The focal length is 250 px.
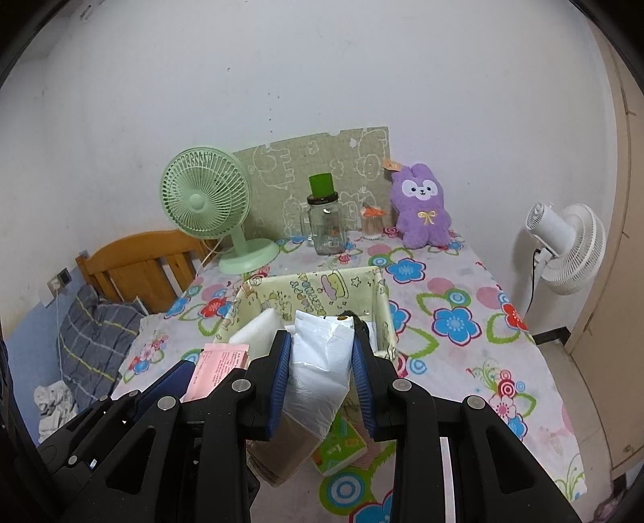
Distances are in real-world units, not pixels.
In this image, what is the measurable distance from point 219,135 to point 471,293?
2.371ft

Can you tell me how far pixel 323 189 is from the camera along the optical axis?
20.47 inches

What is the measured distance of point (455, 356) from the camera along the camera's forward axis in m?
0.287

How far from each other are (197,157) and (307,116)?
303 mm

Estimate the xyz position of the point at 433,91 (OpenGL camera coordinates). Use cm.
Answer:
(29.3, 47.7, -45.8)

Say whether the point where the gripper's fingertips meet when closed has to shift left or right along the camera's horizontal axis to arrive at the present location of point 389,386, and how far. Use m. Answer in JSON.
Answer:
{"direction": "right", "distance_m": 0.023}

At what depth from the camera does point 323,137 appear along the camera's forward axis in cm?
57.0

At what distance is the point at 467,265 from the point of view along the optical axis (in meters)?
0.453

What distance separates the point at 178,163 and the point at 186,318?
32.6cm

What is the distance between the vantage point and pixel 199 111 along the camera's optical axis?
0.533 meters

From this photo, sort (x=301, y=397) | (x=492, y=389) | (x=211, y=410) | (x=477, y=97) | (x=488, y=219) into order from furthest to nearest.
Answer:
(x=488, y=219) > (x=477, y=97) > (x=492, y=389) > (x=301, y=397) > (x=211, y=410)

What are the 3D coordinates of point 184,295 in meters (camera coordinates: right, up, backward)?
(-0.335, -0.050, -0.551)

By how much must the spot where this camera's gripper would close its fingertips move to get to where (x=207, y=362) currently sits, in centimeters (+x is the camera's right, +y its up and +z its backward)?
(-7.3, -1.9, -1.0)

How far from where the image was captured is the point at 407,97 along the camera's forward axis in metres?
0.483

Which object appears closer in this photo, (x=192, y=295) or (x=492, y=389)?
(x=492, y=389)

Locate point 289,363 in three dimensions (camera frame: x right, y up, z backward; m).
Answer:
(-0.015, -0.042, -0.112)

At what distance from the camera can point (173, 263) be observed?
2.595 ft

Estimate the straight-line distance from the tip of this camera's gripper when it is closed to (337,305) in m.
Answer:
0.228

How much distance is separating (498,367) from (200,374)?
0.337 meters

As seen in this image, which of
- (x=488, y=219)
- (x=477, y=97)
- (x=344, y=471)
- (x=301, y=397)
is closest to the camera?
(x=301, y=397)

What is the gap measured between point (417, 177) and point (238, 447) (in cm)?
63.4

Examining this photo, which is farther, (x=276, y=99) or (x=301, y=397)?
(x=276, y=99)

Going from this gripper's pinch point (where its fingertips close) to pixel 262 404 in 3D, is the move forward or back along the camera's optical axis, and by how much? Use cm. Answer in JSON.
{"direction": "back", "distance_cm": 5.8}

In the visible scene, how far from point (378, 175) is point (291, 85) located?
336 mm

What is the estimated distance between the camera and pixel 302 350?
114mm

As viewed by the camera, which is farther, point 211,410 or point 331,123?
point 331,123

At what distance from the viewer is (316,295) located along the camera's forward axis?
1.155 ft
